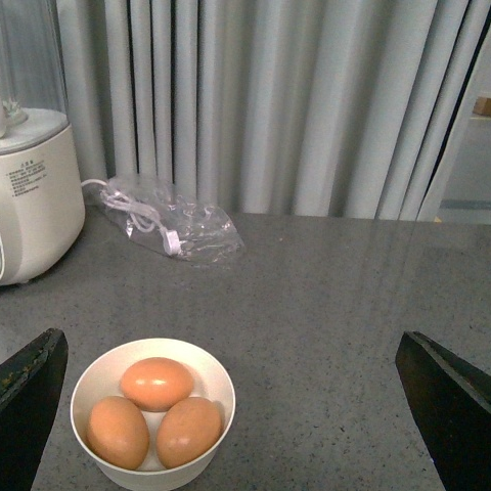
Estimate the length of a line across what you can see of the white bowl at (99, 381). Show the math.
Physical size ≈ 11.9 cm
Opposite edges: (98, 466), (210, 354)
Size in pixels = √((210 - 98)² + (466 - 354)²) = 158 px
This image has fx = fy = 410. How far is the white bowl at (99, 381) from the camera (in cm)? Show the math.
Distance from the camera = focal length · physical size / size in pixels = 410 · 11.9 / 158 = 30.9 cm
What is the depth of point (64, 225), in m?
0.50
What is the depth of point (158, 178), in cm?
65.8
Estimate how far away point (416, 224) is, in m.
0.65
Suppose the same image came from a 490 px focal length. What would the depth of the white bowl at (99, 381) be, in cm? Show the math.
Distance from the camera = focal length · physical size / size in pixels = 490 · 11.9 / 158 = 36.9 cm
